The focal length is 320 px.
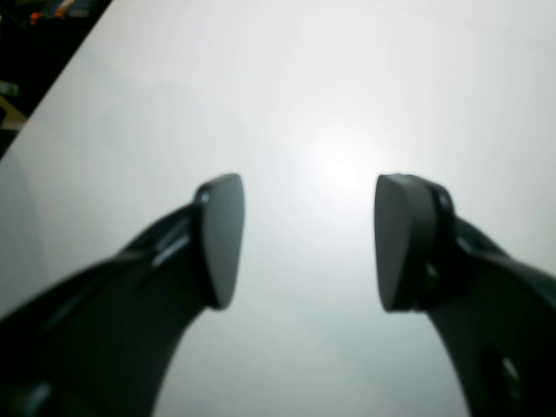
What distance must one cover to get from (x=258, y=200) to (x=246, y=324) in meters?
0.097

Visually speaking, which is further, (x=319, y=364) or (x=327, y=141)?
(x=327, y=141)

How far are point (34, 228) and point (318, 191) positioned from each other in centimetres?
24.9

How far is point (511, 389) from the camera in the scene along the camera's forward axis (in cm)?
5.8

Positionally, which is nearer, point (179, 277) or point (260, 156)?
point (179, 277)

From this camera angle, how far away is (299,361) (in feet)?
0.670

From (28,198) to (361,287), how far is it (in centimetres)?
31.2

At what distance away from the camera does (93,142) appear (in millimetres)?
344

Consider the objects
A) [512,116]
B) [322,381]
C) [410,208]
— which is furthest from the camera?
[512,116]

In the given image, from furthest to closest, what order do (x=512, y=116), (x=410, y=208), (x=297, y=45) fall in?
1. (x=297, y=45)
2. (x=512, y=116)
3. (x=410, y=208)

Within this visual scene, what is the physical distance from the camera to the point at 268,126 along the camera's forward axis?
1.009 ft

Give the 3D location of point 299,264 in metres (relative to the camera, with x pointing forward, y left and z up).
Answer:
(0.235, -0.016, -0.041)

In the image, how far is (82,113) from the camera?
1.218 feet

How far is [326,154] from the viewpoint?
0.908ft

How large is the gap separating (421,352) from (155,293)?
0.177 m

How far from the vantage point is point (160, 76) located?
1.235ft

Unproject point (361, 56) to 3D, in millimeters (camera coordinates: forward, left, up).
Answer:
(327, -86, 156)

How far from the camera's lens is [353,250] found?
23.1 cm

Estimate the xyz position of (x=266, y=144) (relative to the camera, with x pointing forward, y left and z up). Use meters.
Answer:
(0.297, 0.009, 0.058)

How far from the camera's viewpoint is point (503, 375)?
0.060 m

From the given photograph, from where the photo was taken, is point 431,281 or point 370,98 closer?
point 431,281

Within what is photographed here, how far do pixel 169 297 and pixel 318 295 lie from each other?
15.7 cm

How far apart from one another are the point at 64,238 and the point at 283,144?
0.663 feet
